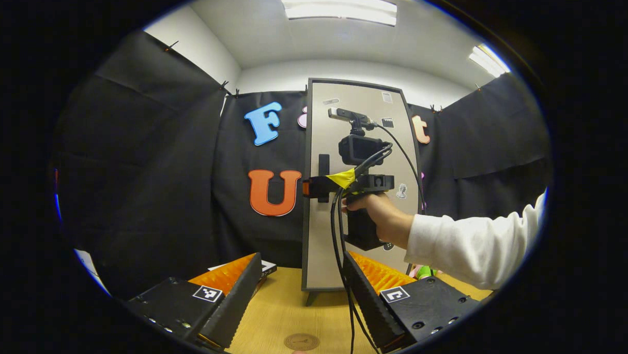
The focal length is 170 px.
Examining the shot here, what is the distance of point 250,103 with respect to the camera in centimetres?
103.1

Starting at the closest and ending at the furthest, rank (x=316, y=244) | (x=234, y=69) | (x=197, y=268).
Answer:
1. (x=316, y=244)
2. (x=197, y=268)
3. (x=234, y=69)

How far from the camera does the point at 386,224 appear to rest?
0.229 meters

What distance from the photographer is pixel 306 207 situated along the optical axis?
0.444 metres

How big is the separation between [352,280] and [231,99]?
53.19 inches

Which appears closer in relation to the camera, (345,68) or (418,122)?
(418,122)

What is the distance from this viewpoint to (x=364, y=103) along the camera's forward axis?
19.87 inches

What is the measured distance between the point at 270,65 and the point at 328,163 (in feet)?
6.936

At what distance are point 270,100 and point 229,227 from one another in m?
1.004

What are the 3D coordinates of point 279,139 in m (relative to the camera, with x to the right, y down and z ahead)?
(-0.205, -0.259, 0.964)

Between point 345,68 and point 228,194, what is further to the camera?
point 345,68

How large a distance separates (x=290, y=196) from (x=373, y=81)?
5.379 ft

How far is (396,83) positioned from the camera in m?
1.405

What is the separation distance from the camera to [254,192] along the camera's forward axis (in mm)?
868

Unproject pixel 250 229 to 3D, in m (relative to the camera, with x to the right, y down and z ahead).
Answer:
(-0.348, 0.330, 0.827)

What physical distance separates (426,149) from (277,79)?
1759 millimetres

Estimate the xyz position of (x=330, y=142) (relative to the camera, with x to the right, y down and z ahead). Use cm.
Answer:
(5.0, -11.6, 47.9)

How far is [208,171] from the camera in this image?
831mm

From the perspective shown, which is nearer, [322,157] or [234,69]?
[322,157]

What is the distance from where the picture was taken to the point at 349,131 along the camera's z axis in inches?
19.18

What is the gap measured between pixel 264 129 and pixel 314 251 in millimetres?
871

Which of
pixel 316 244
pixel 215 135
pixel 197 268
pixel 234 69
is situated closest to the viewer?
pixel 316 244

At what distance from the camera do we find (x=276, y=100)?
3.413ft
